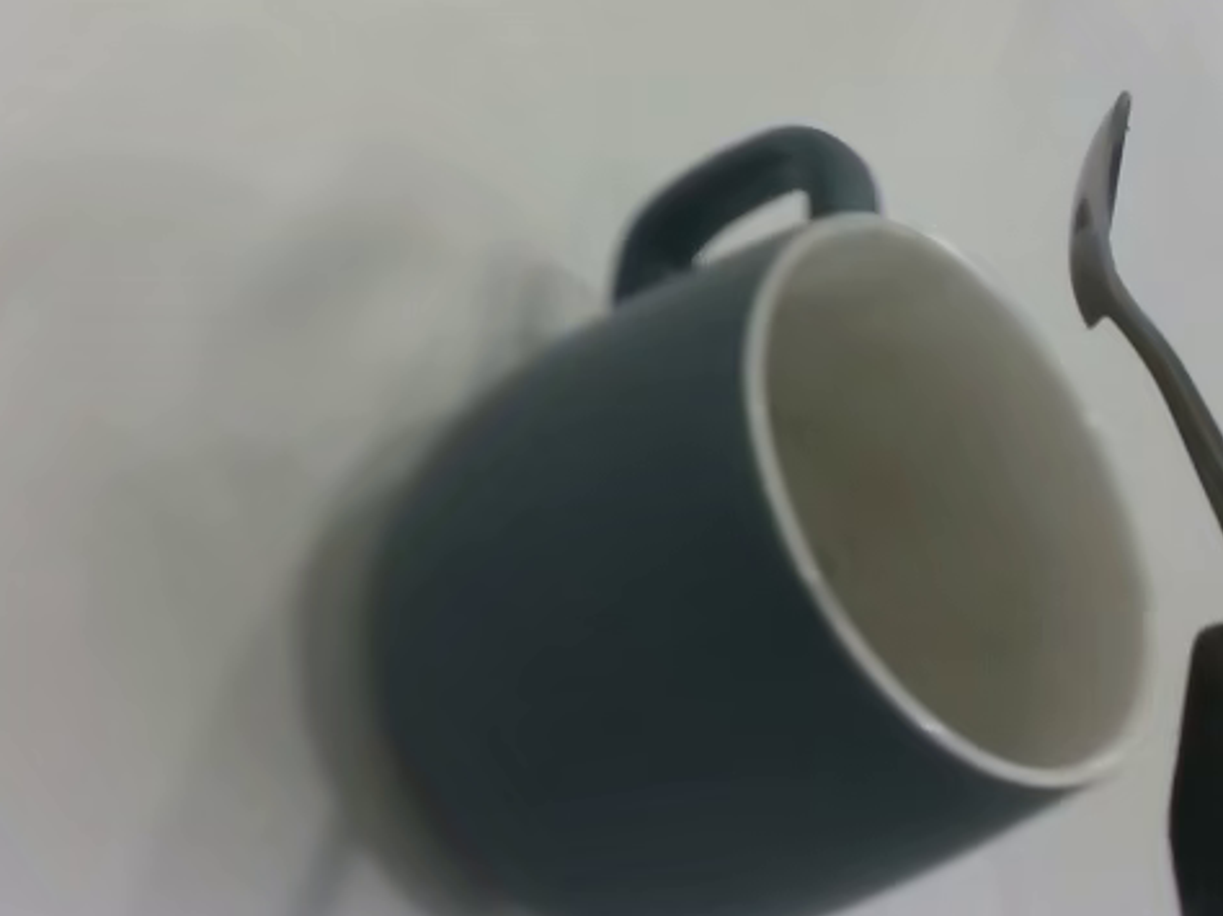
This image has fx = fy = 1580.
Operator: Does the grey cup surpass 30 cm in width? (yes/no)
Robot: no
